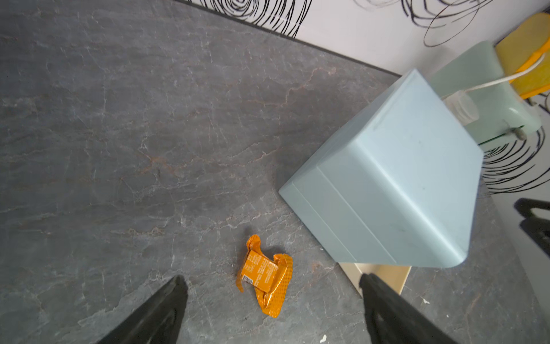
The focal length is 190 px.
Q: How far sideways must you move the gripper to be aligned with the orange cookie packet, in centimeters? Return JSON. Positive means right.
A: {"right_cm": -0.6}
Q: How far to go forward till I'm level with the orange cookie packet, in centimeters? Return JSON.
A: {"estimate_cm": 9.6}
